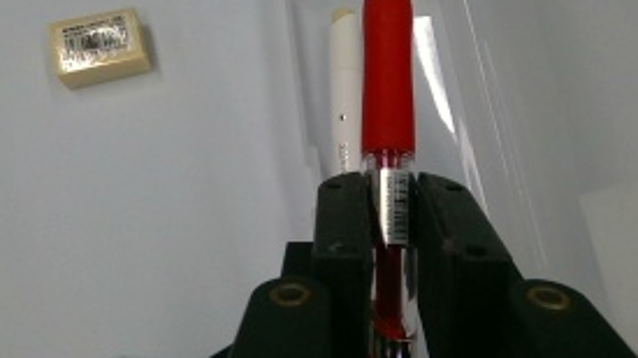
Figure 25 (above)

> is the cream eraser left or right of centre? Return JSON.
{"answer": "left"}
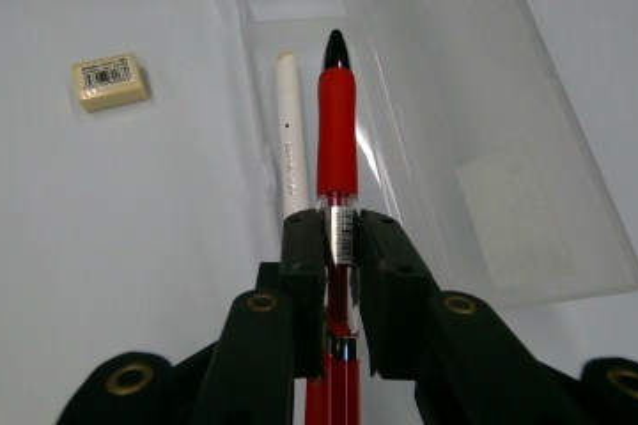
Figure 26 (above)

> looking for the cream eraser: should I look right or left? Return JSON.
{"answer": "left"}
